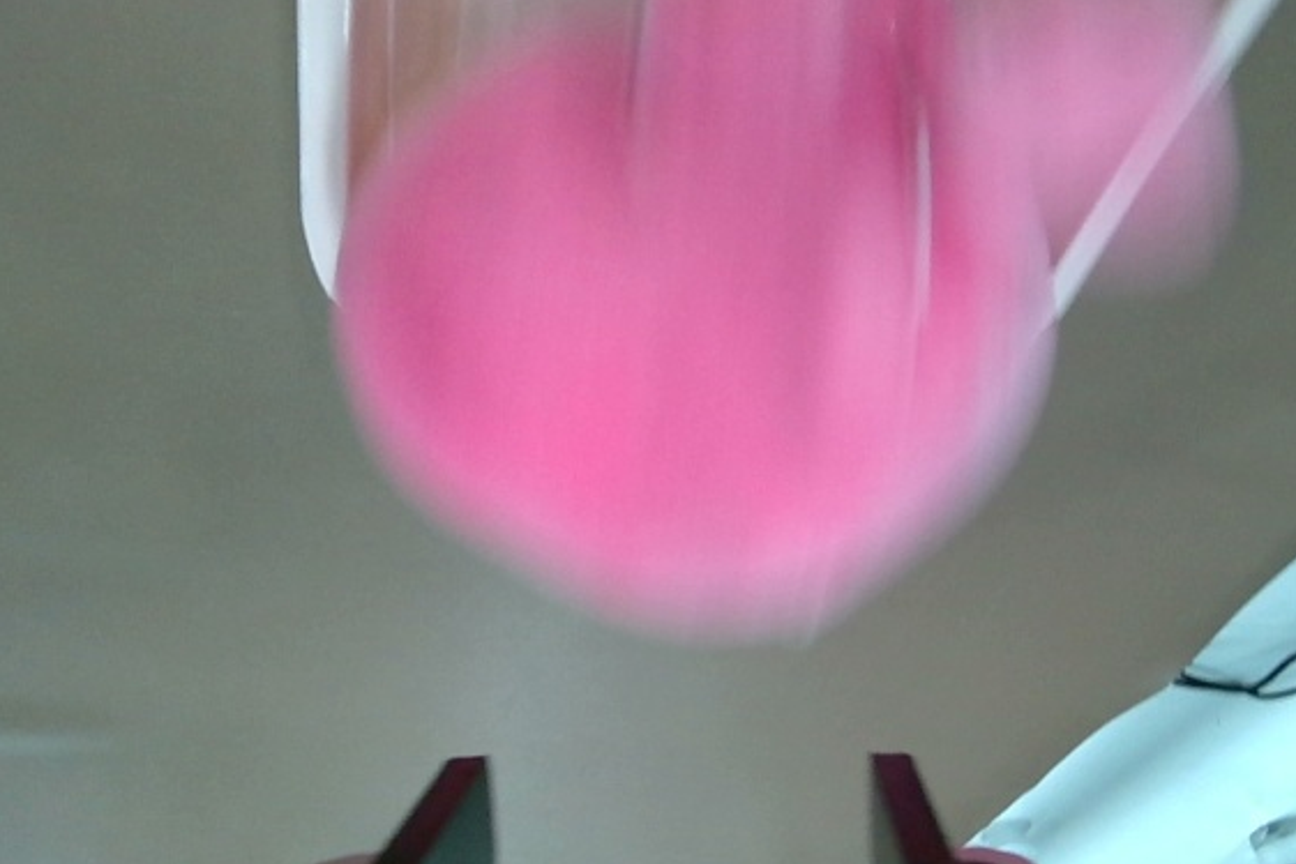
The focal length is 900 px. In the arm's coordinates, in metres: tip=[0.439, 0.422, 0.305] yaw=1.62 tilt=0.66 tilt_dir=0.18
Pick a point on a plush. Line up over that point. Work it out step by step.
Plush: pixel (695, 312)
Spot straight below the gripper: (642, 294)
Offset right in the picture ≈ 0.016 m
Offset up in the picture ≈ -0.007 m
Picture right, in the arm's axes = (cos(yaw), sin(yaw)) = (cos(1.62), sin(1.62)) = (-0.049, 0.999)
Picture up, in the arm's axes = (-sin(yaw), cos(yaw)) = (-0.999, -0.049)
Move = offset right · picture right + offset up · picture up = 0.016 · (-0.049, 0.999) + (-0.007) · (-0.999, -0.049) = (0.006, 0.016) m
Target = tip + move = (0.439, 0.422) + (0.006, 0.016) = (0.445, 0.438) m
Distance to move = √(0.006² + 0.016²) = 0.017 m
Lined up before moving (within 0.02 m)? 0.017 < 0.02, so yes
